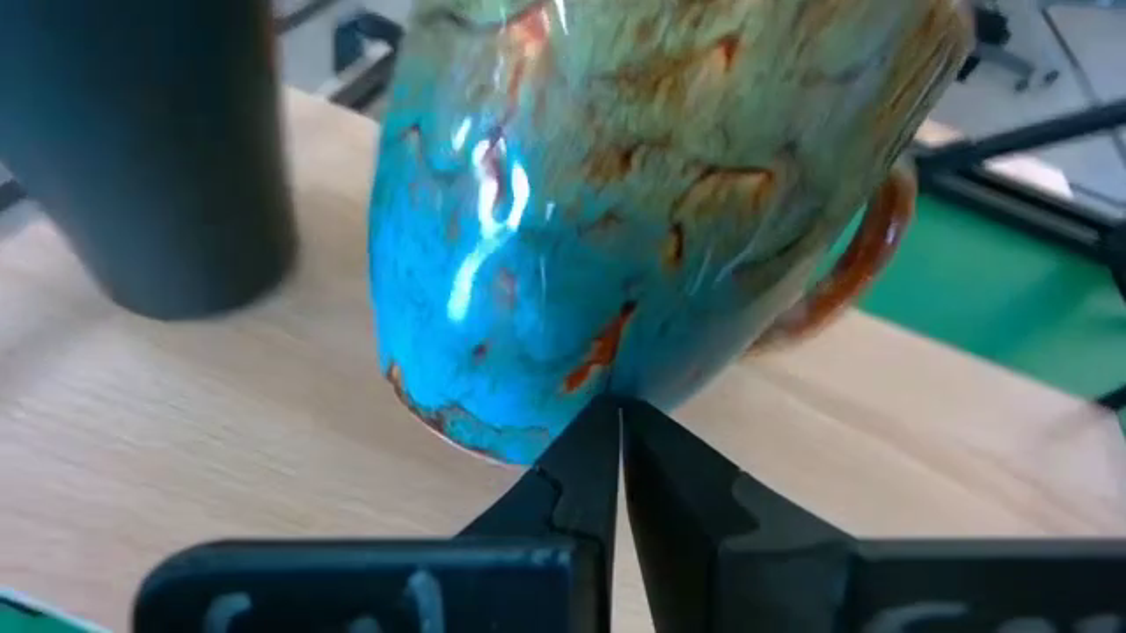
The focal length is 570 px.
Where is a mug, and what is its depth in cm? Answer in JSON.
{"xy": [639, 148], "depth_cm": 7.8}
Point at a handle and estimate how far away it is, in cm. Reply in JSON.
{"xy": [889, 213], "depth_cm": 11.7}
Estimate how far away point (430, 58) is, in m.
0.083
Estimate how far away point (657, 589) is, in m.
0.081
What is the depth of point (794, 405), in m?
0.196
